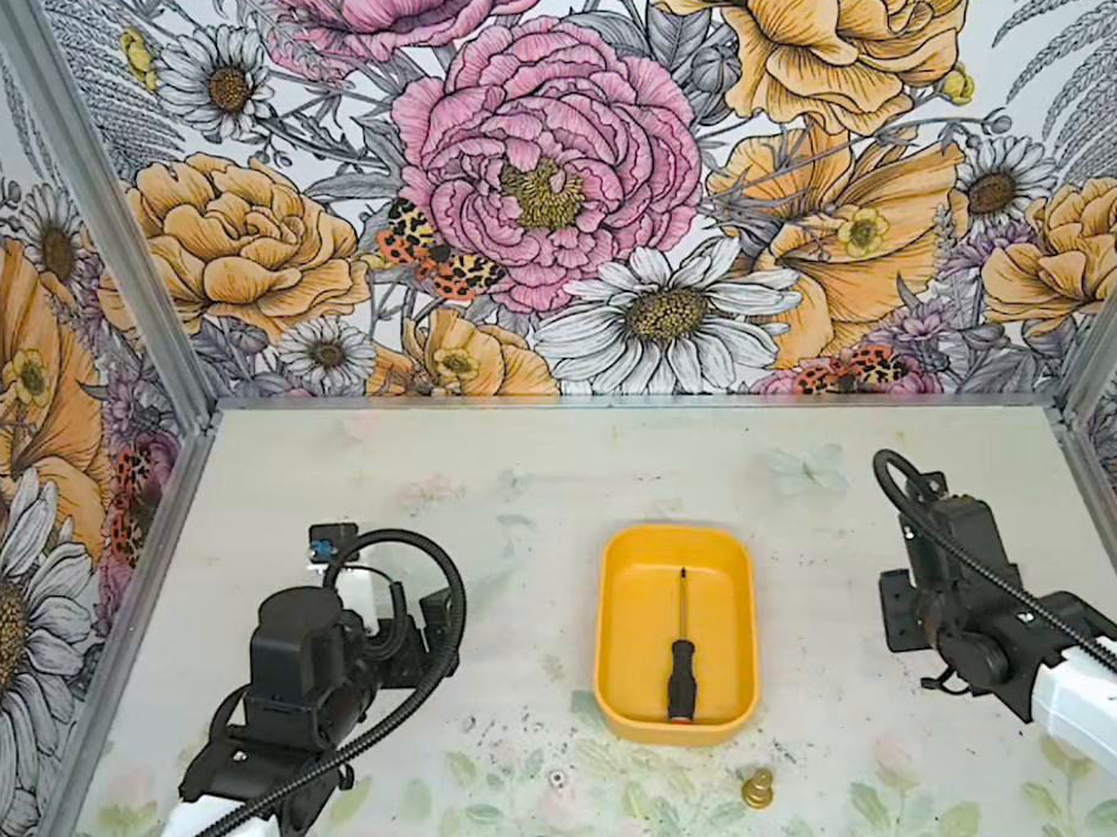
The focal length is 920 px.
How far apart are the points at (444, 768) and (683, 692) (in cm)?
25.1
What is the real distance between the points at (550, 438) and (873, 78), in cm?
56.7
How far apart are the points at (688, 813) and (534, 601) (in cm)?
29.1
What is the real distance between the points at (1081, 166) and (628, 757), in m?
0.810
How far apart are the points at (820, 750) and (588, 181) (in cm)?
65.9
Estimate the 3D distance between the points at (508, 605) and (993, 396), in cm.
74.5
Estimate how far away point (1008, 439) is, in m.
1.221
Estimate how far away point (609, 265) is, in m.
1.111
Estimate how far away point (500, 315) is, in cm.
117.2
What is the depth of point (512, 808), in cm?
89.2
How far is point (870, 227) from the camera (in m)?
1.080
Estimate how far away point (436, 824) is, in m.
0.883
